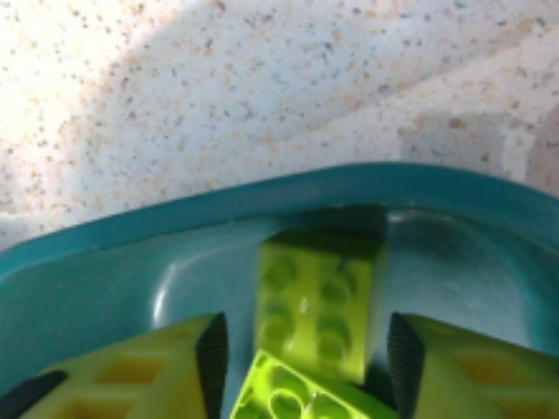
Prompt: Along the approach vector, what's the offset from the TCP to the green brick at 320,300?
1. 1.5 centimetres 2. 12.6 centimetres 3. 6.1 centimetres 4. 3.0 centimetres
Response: 1.

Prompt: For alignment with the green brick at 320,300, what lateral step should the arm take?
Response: Right 0.4 centimetres

